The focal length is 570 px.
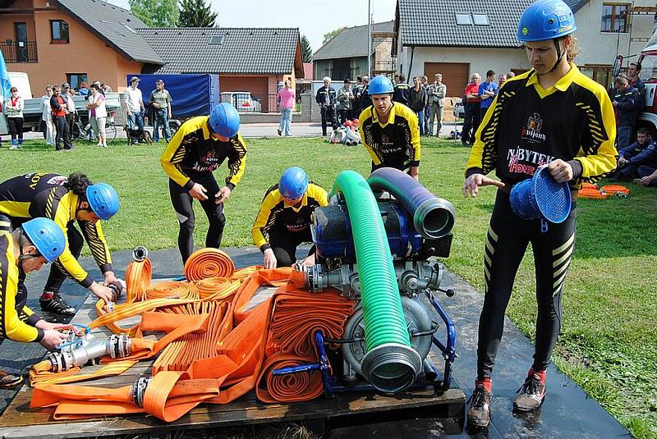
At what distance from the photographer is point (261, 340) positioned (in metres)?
3.44

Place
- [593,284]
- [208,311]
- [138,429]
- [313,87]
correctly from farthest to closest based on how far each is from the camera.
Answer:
[313,87] > [593,284] > [208,311] > [138,429]

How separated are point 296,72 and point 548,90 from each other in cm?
4894

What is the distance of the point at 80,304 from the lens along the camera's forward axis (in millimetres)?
5293

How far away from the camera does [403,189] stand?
10.9 ft

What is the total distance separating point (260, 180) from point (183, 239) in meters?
6.26

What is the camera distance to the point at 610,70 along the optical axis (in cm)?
3019

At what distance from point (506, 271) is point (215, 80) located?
1029 inches

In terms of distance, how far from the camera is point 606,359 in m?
4.10

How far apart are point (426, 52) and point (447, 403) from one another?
30.8m

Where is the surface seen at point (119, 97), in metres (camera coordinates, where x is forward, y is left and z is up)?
(24.42, 8.88, 5.20)

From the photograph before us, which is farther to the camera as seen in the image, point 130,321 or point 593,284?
point 593,284

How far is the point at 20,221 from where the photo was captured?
15.5 ft

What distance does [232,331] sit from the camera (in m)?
3.90

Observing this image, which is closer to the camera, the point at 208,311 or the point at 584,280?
the point at 208,311

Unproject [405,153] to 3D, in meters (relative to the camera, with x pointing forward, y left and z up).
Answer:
(6.31, -0.84, 0.73)

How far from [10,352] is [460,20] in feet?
109

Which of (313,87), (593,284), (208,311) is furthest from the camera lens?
(313,87)

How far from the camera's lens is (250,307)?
4.38 m

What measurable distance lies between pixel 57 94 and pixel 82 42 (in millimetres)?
20420

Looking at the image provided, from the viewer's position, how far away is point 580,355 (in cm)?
420

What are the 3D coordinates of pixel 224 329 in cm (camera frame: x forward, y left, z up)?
(395, 71, -76)
